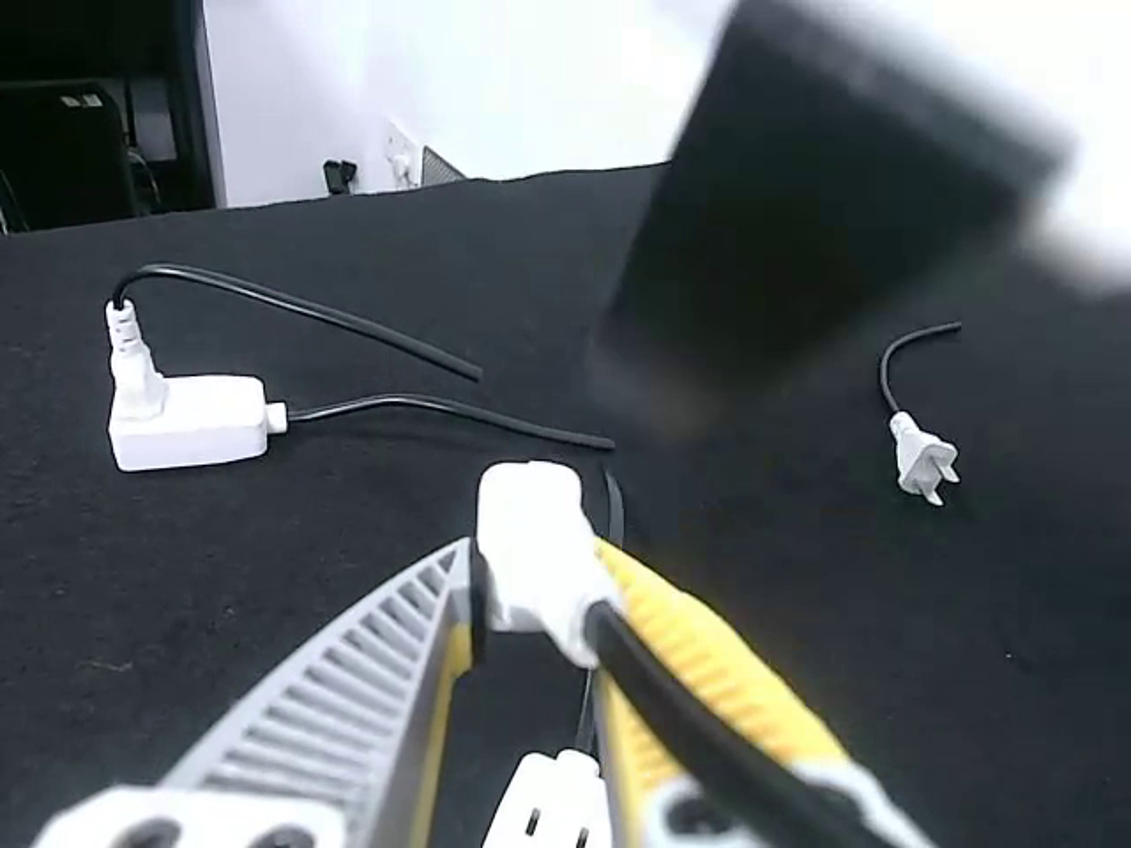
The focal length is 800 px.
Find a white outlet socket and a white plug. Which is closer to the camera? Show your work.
White outlet socket: at (402, 151), depth ~ 135.0 cm
White plug: at (925, 458), depth ~ 32.0 cm
Comparison: 32.0 < 135.0
Closer: white plug
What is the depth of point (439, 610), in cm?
10.7
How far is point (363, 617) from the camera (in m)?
0.10
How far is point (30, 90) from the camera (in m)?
1.22
